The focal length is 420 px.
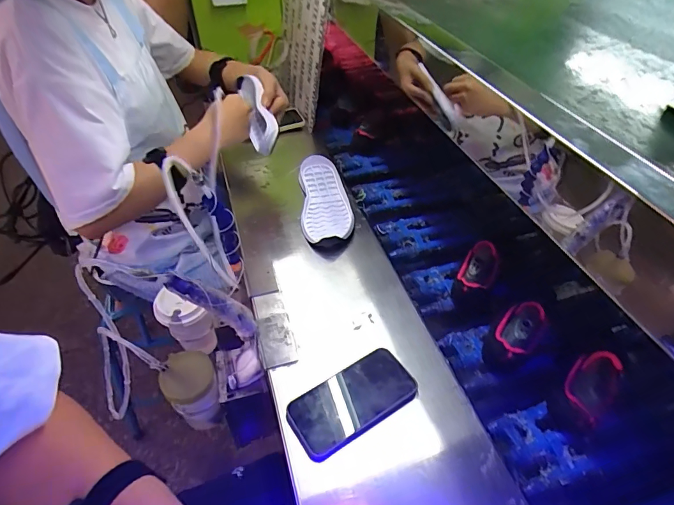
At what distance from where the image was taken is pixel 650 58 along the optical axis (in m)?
0.526

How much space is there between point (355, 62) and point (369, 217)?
1161 mm

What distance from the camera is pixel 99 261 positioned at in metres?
0.860

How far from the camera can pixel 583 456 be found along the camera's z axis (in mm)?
543

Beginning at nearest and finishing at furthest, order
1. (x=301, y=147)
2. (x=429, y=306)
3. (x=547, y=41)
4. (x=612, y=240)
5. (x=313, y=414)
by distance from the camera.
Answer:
(x=313, y=414)
(x=429, y=306)
(x=612, y=240)
(x=301, y=147)
(x=547, y=41)

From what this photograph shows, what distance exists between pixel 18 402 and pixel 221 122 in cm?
59.4

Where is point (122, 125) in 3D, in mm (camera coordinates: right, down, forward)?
(-326, -192, 638)

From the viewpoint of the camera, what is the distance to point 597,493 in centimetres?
51.5

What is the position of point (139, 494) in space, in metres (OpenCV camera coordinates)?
(-0.141, 0.173, 0.300)

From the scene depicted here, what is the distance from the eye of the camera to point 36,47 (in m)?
0.564

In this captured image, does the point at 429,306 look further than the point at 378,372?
Yes

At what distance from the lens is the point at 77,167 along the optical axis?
1.892 ft

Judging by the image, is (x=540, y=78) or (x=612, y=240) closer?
(x=612, y=240)

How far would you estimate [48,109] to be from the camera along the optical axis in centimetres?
55.8

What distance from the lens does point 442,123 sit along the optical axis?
94.7 centimetres

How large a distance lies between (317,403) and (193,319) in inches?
10.22

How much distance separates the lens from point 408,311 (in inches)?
26.47

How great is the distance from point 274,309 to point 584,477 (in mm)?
474

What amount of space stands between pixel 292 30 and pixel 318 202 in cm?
57.1

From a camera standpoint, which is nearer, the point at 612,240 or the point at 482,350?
the point at 482,350

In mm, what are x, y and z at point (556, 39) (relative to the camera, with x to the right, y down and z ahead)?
(755, -733, 1448)

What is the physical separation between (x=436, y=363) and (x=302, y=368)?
19.4 centimetres

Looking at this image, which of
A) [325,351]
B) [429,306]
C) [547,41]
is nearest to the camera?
[325,351]
